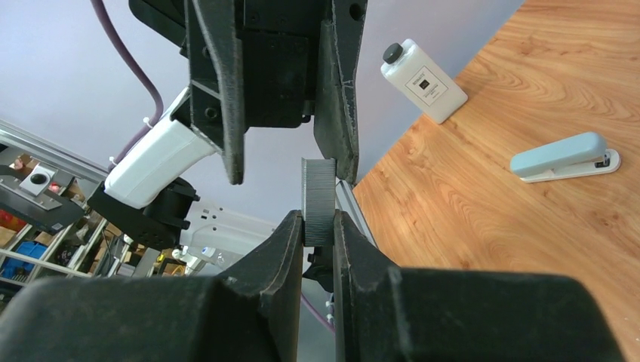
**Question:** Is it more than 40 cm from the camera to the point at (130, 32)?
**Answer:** Yep

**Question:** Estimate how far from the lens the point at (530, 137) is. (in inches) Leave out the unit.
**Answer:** 18.6

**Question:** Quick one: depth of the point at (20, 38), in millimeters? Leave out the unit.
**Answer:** 576

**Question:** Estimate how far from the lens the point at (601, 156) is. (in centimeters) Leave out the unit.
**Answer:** 37.5

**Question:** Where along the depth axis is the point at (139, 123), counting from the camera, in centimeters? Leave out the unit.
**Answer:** 68.0

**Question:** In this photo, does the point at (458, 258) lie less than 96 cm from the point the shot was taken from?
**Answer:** Yep

